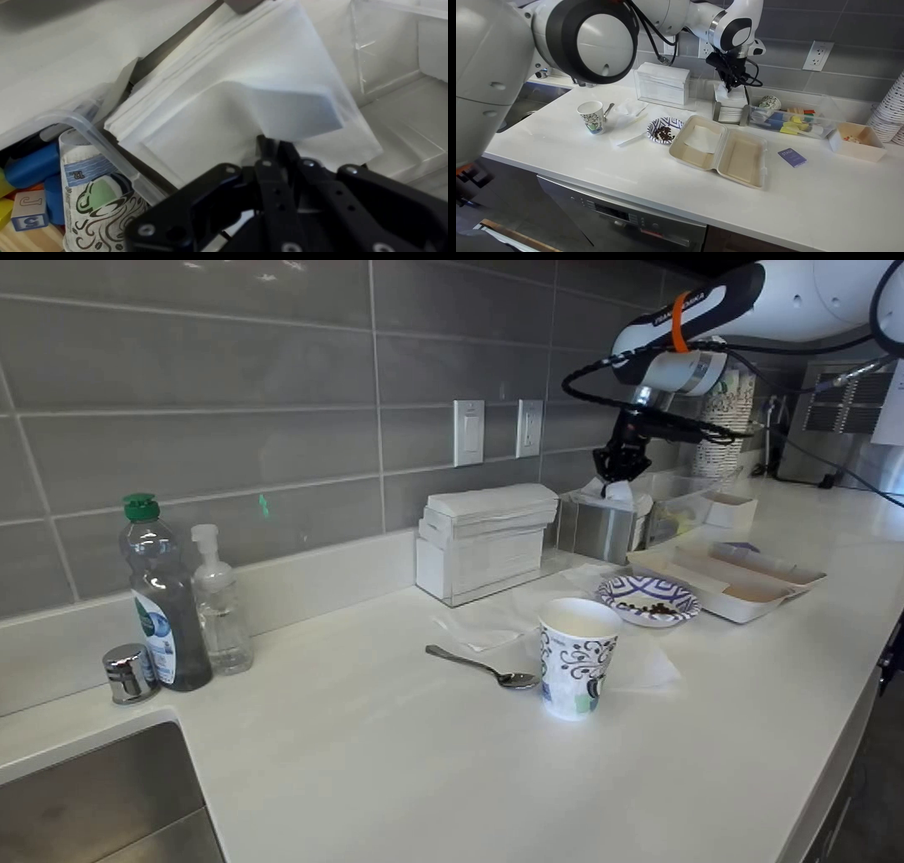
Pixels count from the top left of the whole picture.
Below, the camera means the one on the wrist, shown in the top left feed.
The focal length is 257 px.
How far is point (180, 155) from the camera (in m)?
0.17
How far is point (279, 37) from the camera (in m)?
0.13
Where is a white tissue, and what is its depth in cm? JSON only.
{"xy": [297, 108], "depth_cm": 15.3}
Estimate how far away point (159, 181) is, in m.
0.19
